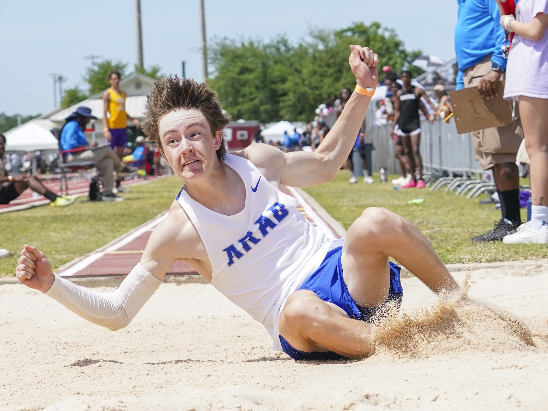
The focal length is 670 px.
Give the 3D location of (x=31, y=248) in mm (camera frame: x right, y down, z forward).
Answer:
(-1033, 183, 2866)

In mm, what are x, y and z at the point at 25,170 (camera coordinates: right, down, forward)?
(-14452, -2059, 39126)

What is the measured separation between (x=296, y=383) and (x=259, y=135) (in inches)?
1349

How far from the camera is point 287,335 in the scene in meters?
2.90

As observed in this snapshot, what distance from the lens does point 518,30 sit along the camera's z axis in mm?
5094

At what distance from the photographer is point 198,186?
2966mm

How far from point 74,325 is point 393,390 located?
239cm

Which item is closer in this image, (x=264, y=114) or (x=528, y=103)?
(x=528, y=103)

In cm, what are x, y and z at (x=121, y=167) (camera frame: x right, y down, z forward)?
(-304, -76, 1344)

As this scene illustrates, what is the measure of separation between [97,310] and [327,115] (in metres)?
19.3

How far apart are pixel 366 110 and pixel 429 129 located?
523 inches

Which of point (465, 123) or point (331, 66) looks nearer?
point (465, 123)

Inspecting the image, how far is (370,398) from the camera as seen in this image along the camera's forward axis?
2.18 meters

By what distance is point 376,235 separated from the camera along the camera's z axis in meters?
2.78

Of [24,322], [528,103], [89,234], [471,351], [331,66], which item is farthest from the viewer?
[331,66]

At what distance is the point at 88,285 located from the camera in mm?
4832

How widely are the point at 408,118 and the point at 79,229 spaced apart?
24.5 feet

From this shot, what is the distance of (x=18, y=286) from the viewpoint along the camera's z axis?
15.9ft

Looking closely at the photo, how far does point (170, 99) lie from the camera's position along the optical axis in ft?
9.91

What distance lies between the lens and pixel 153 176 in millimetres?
33106

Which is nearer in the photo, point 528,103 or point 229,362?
point 229,362

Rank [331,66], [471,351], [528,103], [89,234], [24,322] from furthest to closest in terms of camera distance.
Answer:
1. [331,66]
2. [89,234]
3. [528,103]
4. [24,322]
5. [471,351]

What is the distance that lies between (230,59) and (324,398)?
2449 inches
